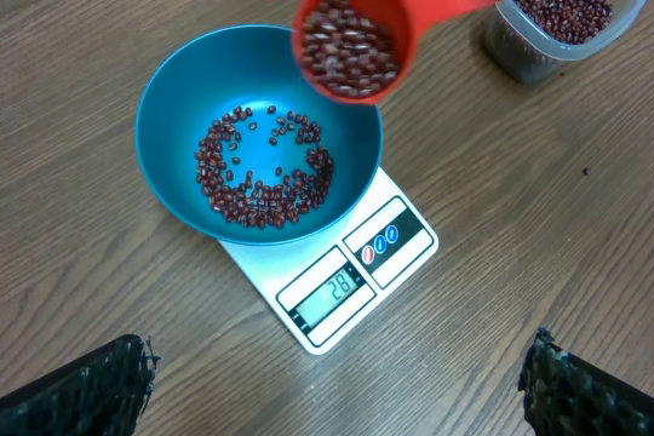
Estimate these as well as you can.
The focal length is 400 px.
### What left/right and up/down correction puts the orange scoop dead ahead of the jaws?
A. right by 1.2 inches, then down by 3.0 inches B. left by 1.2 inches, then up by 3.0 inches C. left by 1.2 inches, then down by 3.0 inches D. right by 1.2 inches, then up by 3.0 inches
D. right by 1.2 inches, then up by 3.0 inches

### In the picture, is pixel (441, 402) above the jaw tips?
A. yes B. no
B. no

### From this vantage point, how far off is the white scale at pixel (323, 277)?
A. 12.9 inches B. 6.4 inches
A. 12.9 inches

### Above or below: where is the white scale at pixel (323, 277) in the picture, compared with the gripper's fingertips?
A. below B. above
B. above

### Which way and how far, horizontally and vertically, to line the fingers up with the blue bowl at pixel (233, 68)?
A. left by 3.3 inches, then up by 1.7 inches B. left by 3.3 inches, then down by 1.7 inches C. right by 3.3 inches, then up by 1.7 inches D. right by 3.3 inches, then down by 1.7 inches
A. left by 3.3 inches, then up by 1.7 inches

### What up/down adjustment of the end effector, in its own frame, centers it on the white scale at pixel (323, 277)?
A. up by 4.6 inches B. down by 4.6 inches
B. down by 4.6 inches

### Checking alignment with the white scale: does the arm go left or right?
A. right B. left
B. left

